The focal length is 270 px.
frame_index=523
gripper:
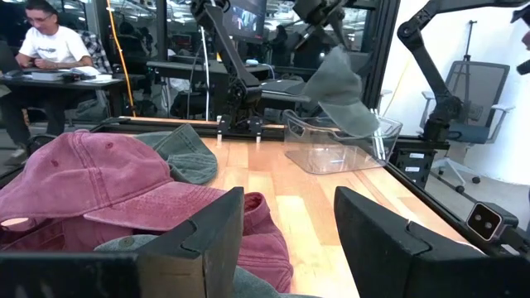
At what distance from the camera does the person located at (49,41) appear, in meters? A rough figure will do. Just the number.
2.0
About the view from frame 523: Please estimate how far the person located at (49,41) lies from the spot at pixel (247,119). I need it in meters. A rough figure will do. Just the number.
2.2
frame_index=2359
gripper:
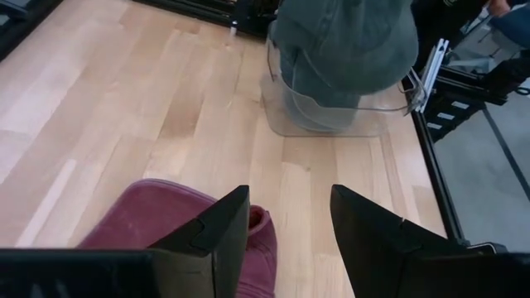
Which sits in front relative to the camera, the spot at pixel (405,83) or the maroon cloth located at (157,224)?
maroon cloth located at (157,224)
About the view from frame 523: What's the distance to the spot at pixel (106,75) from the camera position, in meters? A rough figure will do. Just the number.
2.2
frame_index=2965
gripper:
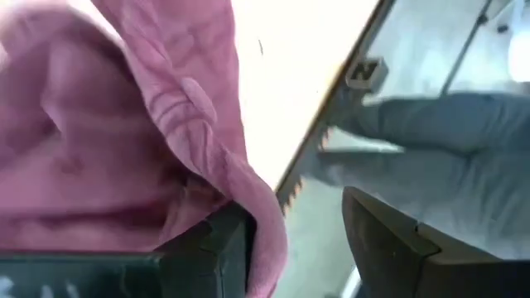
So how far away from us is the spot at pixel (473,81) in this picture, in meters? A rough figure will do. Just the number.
2.4
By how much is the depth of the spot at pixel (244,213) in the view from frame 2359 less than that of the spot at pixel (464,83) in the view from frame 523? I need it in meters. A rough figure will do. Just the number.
2.6
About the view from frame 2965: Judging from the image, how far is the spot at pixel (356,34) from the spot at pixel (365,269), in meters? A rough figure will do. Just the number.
0.4
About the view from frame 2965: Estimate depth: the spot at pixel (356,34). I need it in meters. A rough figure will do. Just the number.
0.4
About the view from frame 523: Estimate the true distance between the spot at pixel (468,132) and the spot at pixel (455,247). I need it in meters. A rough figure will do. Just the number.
3.2
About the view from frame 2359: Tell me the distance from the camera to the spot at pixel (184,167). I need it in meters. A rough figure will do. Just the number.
0.4
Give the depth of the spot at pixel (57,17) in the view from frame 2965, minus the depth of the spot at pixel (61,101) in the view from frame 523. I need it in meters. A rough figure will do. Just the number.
-1.8
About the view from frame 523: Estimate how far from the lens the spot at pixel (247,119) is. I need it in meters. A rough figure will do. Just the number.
0.8
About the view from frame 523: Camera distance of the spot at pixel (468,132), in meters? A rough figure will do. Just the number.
2.6
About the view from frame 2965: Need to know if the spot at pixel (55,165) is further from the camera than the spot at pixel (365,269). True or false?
true
